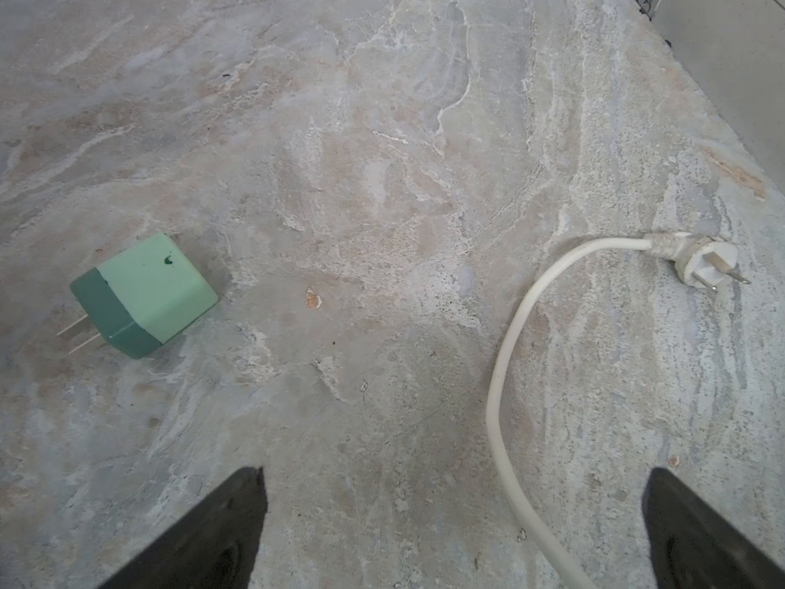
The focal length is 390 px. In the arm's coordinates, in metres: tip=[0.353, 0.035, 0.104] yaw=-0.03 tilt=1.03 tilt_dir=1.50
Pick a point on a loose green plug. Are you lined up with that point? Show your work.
Loose green plug: pixel (145, 294)
Going straight down, the gripper lands at: (425, 511)
Gap right in the image: about -0.133 m
Gap up in the image: about 0.082 m
Image right, in the arm's axes = (cos(yaw), sin(yaw)) = (cos(-0.03), sin(-0.03)) = (1.000, -0.030)
Image up, in the arm's axes = (-sin(yaw), cos(yaw)) = (0.030, 1.000)
Move = gap right * image right + gap up * image up = -0.133 * (1.000, -0.030) + 0.082 * (0.030, 1.000) = (-0.131, 0.086) m
New position = tip + move = (0.353, 0.035) + (-0.131, 0.086) = (0.222, 0.121) m
Distance to move = sqrt((-0.131)^2 + 0.086^2) = 0.157 m
Lined up (within 0.02 m)? 0.157 >= 0.02, so no
